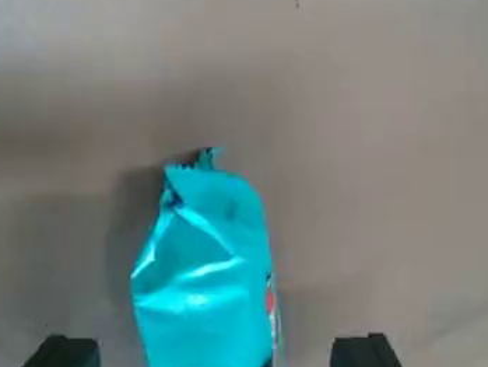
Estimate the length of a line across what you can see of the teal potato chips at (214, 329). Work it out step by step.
Physical size ~ 3.8 cm
Edges: (140, 334), (274, 325)
Size in the image = sqrt((274 - 140)**2 + (334 - 325)**2) = 134 px
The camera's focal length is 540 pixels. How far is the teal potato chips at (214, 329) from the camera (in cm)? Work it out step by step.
Distance from the camera = focal length * physical size / size in the image = 540 * 3.8 / 134 = 15.3 cm
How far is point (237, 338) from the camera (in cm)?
14.7
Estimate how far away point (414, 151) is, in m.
0.22
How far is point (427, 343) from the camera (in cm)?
24.6
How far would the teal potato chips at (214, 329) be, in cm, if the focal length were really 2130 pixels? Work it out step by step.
Distance from the camera = focal length * physical size / size in the image = 2130 * 3.8 / 134 = 60.4 cm
